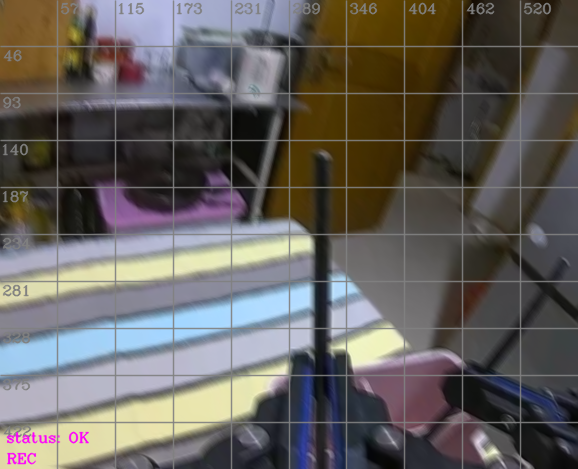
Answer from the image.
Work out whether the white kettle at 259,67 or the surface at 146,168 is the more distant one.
the surface at 146,168
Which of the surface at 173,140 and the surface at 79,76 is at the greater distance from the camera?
the surface at 173,140
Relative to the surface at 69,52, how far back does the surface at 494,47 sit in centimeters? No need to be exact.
187 centimeters
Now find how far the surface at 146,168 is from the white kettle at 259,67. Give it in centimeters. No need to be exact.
55 centimeters
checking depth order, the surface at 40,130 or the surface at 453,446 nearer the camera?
the surface at 453,446
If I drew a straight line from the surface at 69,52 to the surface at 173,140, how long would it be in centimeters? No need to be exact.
56 centimeters
